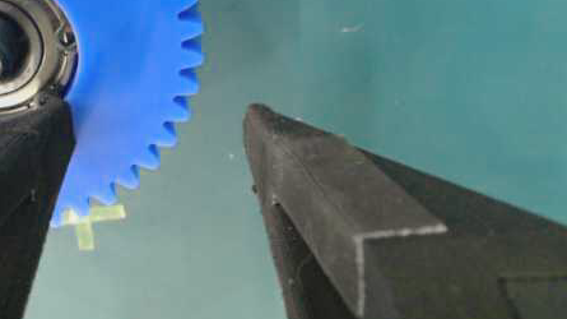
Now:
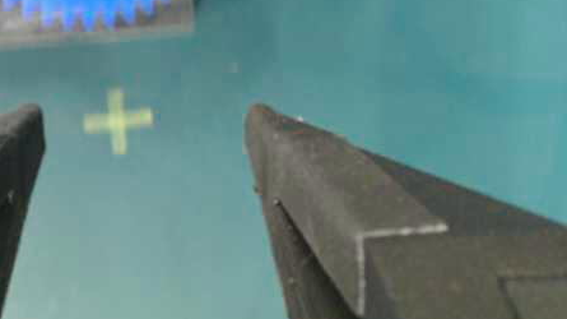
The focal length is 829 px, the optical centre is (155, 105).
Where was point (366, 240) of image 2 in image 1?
on the gripper
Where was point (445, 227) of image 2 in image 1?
on the gripper
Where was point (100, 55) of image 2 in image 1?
hidden
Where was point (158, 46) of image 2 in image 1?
hidden
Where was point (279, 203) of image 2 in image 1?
on the gripper
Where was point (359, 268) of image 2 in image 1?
on the gripper
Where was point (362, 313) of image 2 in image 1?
on the gripper
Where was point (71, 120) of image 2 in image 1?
hidden
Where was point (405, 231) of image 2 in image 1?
on the gripper
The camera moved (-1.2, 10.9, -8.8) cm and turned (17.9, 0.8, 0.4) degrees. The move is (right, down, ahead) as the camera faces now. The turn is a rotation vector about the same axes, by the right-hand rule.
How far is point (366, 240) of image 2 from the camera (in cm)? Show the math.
In image 1: it moves with the camera, so can't triangulate
Estimated depth ≈ 9.1 cm
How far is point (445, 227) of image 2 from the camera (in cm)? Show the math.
In image 1: it moves with the camera, so can't triangulate
Estimated depth ≈ 9.1 cm
